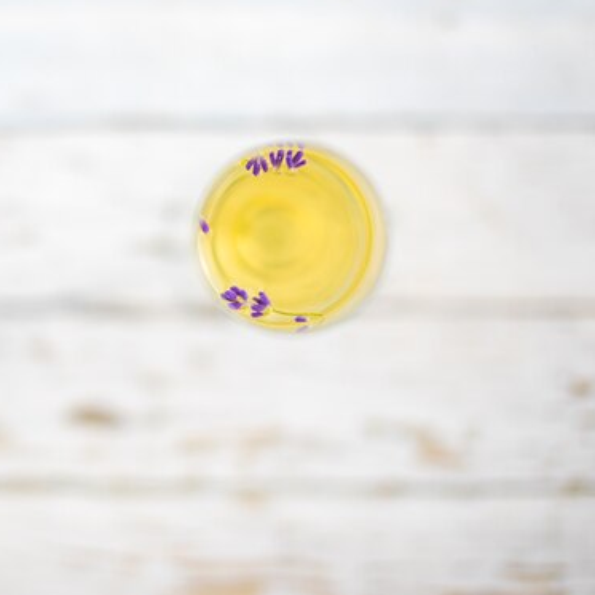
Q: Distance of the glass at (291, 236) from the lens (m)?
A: 0.498 m
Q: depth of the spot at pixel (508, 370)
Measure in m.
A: 0.519 m
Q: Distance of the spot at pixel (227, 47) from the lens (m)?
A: 0.526 m
